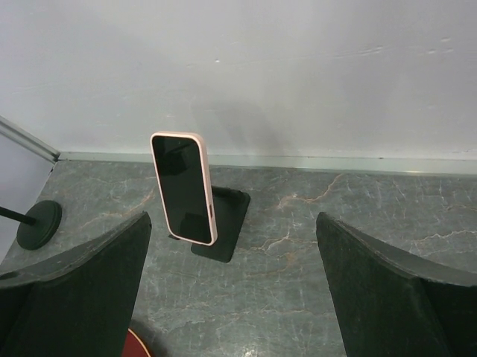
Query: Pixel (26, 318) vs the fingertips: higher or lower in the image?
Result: lower
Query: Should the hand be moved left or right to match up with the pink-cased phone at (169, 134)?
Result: left
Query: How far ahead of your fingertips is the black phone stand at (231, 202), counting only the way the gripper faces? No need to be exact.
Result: 20 centimetres
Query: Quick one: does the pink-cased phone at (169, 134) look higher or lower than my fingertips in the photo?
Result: higher
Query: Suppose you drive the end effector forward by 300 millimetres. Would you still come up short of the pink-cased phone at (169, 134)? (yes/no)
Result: no
